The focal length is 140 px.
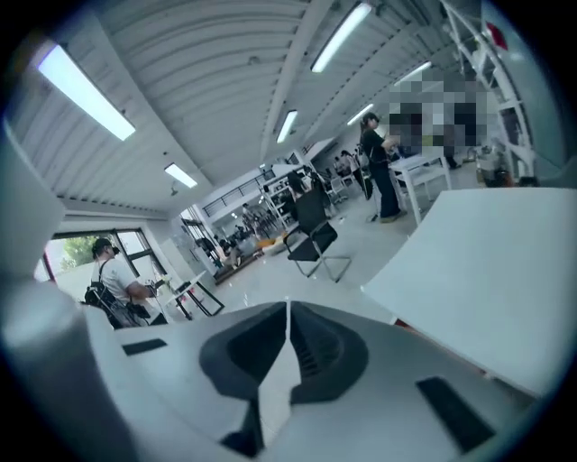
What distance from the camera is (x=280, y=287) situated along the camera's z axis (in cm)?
200.3

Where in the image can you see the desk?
(496, 271)

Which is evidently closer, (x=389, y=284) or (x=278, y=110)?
(x=389, y=284)

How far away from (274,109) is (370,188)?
2428 mm

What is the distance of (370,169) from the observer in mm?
1731

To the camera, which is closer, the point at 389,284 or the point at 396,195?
the point at 389,284

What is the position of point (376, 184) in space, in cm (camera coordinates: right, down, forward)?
(131.2, -75.0, 182.1)

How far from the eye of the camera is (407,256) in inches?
12.16

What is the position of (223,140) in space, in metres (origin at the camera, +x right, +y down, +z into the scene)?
(-1.446, -2.008, 2.430)

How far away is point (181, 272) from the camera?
9.435 feet

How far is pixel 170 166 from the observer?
5.528ft

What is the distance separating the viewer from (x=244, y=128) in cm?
247.7

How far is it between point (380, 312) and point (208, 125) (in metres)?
3.42

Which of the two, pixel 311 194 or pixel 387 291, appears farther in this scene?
pixel 311 194

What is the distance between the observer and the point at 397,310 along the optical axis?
0.699 feet

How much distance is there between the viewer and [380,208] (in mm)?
2041

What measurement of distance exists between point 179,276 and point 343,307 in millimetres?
3771

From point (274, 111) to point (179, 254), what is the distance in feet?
12.92
